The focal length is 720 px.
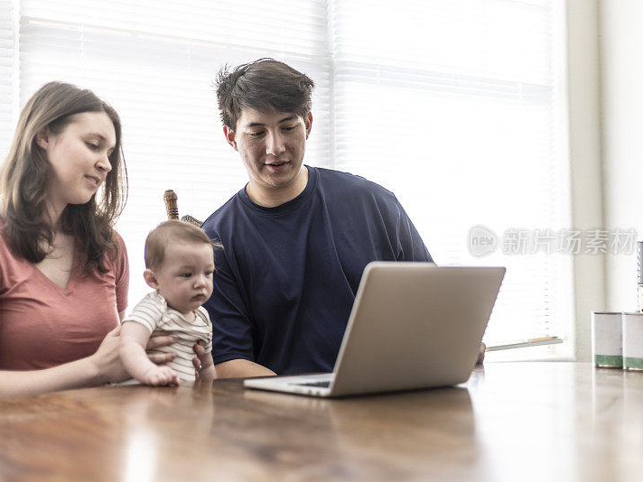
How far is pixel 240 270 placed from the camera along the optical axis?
2.09 m

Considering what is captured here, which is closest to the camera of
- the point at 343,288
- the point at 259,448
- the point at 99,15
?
the point at 259,448

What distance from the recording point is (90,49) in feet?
9.35

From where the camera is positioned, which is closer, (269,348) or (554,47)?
(269,348)

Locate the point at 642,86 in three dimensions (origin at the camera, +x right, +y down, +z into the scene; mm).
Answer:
(1789, -863, 4028)

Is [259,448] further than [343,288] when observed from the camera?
No

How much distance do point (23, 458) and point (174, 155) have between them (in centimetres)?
237

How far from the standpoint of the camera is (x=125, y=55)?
2.93m

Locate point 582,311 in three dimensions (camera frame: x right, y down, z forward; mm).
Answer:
(1515, 413, 4199)

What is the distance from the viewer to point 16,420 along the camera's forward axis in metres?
0.98

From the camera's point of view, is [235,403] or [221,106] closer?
[235,403]

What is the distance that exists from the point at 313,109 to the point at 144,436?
2.74m

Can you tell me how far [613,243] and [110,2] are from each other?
305 cm

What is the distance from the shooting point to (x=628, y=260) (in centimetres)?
413

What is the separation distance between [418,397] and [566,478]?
50 cm

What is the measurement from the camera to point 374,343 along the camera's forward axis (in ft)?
3.66

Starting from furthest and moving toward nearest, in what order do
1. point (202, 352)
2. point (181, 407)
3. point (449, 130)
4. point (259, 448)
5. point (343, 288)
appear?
point (449, 130) > point (343, 288) > point (202, 352) > point (181, 407) > point (259, 448)

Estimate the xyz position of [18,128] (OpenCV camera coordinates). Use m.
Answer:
(-0.74, -0.28, 1.75)

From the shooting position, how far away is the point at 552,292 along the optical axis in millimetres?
4267

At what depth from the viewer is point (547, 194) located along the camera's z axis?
430 centimetres

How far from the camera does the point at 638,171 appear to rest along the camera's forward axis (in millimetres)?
4060

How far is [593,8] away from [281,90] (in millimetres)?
2979

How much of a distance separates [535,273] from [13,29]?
3022 millimetres
